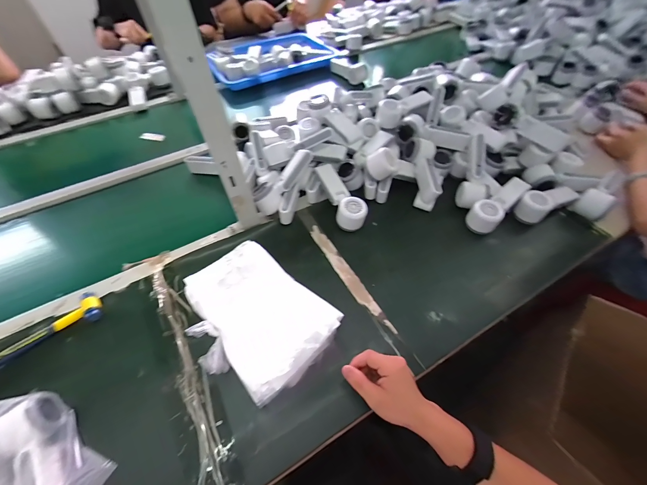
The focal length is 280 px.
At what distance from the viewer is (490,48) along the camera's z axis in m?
1.091

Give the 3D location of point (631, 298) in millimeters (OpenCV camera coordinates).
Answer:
(875, 159, 793)

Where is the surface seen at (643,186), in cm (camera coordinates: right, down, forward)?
(67.2, -11.7, 58.5)

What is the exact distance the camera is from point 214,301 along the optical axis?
1.493ft

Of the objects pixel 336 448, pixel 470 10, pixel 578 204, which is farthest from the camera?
pixel 470 10

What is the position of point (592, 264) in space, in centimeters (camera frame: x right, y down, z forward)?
(72.8, 6.0, 75.5)

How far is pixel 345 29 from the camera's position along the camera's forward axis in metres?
1.288

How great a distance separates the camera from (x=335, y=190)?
0.609 m

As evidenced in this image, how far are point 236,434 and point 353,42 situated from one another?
133.0 centimetres

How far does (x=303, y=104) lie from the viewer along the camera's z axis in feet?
2.381

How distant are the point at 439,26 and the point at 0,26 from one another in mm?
2495

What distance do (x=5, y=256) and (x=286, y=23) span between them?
1.897 m

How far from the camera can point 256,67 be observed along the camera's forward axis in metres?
0.978

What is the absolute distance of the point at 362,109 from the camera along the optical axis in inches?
31.19

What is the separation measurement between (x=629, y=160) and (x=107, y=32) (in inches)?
74.47

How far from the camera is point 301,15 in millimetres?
1314

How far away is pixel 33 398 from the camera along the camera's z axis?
1.263ft

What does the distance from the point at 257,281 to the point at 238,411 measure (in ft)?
0.642

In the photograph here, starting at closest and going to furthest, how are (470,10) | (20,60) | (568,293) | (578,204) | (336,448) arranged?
(336,448)
(578,204)
(568,293)
(470,10)
(20,60)

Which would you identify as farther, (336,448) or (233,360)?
(336,448)

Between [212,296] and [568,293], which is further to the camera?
[568,293]

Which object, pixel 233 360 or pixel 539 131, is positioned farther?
pixel 539 131

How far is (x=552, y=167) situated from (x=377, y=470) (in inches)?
28.87
